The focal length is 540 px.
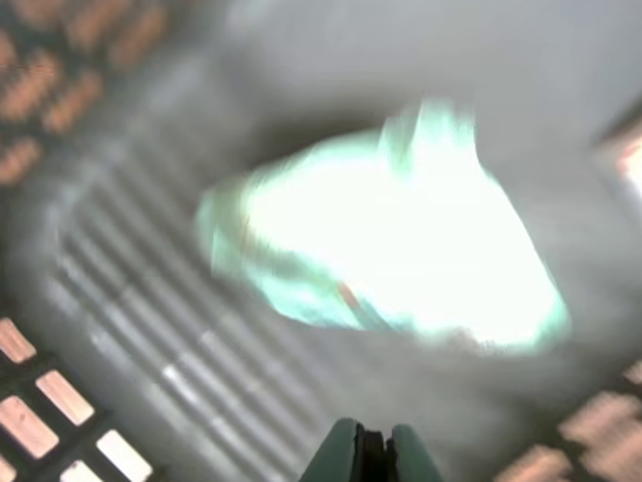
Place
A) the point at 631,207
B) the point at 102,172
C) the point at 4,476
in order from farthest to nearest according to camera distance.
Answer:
the point at 102,172
the point at 631,207
the point at 4,476

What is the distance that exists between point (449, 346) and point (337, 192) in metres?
0.09

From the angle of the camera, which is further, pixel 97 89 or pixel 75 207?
pixel 75 207

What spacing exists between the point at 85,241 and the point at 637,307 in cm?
25.0

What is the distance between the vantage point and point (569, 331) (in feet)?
0.76

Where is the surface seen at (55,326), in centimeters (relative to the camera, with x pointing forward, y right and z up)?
(25.7, -11.9, -3.9)

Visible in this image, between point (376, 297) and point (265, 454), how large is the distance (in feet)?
0.31

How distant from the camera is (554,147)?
0.747 ft

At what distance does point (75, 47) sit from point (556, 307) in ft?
0.72

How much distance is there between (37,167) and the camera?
0.24m

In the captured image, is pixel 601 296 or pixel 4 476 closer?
pixel 4 476

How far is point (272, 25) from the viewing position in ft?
0.78

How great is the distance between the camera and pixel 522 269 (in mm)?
230

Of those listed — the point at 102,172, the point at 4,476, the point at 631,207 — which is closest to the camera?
the point at 4,476

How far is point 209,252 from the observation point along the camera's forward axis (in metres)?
0.25

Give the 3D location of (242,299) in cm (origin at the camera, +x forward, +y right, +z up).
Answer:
(25.1, -3.5, -2.7)

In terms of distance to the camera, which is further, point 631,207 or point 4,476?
point 631,207

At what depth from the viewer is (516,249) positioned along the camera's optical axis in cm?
23.1

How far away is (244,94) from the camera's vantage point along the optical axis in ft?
0.79

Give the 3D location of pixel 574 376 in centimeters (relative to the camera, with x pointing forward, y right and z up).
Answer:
(23.1, 11.4, -6.1)

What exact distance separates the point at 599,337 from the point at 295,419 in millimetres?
144

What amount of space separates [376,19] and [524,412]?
0.612ft

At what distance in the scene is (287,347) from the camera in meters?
0.25
